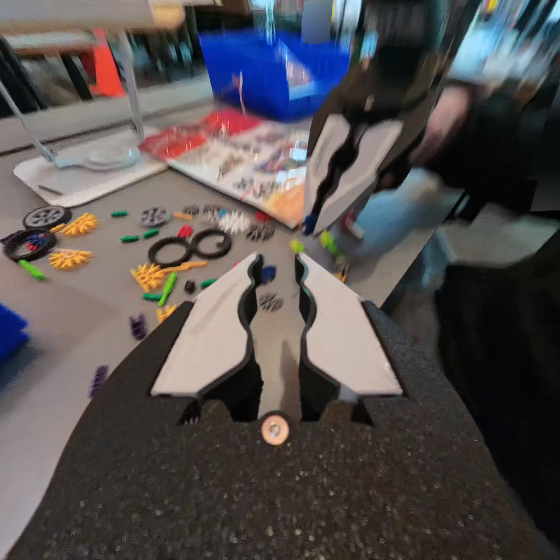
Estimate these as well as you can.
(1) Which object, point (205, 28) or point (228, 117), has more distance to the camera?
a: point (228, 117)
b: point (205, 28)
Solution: b
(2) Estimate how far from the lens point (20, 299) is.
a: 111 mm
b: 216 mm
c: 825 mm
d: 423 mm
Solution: b
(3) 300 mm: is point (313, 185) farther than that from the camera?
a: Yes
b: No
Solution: b
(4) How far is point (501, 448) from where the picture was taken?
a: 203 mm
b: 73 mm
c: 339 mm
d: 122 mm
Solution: a
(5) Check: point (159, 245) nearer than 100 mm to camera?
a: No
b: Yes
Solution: a
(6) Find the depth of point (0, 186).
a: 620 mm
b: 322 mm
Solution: b
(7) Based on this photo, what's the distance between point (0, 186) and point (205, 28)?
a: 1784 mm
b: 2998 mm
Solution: b
